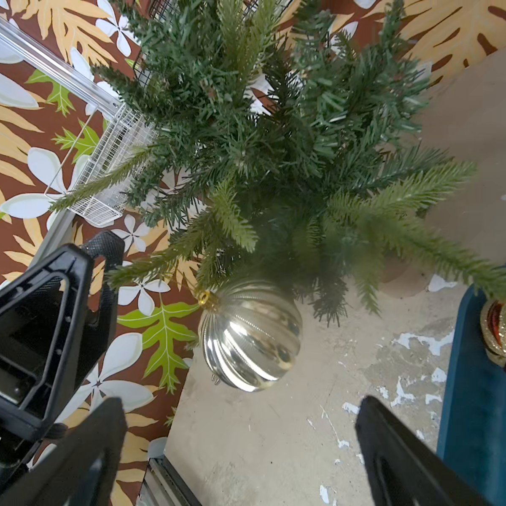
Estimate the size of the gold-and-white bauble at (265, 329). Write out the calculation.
Actual size ≈ 6.8 cm
Opposite edges: (203, 347), (301, 320)
Size in the image = √((301 − 203)² + (347 − 320)²) = 102 px
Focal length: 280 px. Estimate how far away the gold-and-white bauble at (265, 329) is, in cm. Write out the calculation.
Distance = focal length × actual size ÷ size in the image = 280 × 6.8 ÷ 102 = 18.7 cm
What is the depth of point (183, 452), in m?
0.609
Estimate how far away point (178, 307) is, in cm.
79.6
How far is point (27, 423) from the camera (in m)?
0.139
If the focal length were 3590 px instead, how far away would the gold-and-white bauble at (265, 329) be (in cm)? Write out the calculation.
Distance = focal length × actual size ÷ size in the image = 3590 × 6.8 ÷ 102 = 239.3 cm
